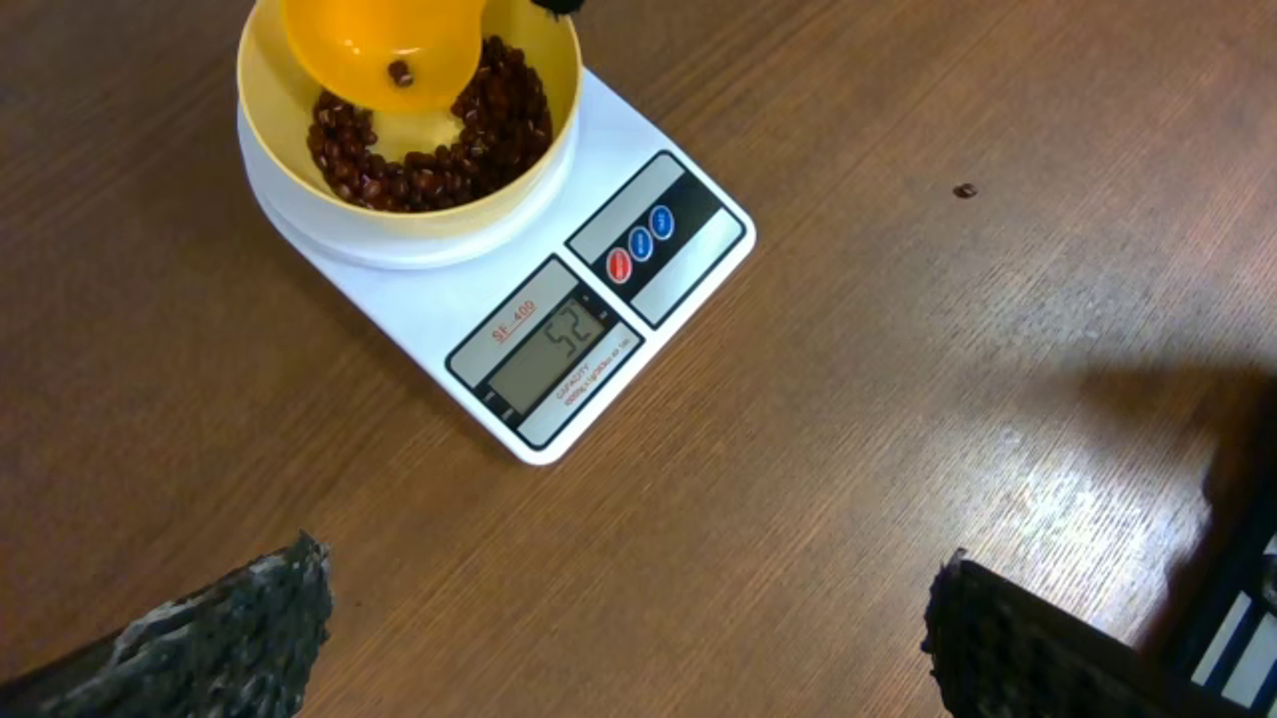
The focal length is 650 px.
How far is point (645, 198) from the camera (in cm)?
29.6
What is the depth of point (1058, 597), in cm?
29.4
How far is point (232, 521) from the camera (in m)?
0.267
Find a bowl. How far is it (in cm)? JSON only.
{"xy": [276, 86], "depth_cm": 23.9}
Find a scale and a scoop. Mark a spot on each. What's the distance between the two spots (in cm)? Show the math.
Scale: pixel (533, 308), depth ≈ 27.9 cm
Scoop: pixel (352, 36), depth ≈ 23.8 cm
Offset in the image plane ≈ 11.5 cm
Depth offset = 27.9 - 23.8 = 4.1 cm
Distance = √(offset in the image plane² + depth offset²) = √(11.5² + 4.1²) = 12.2 cm
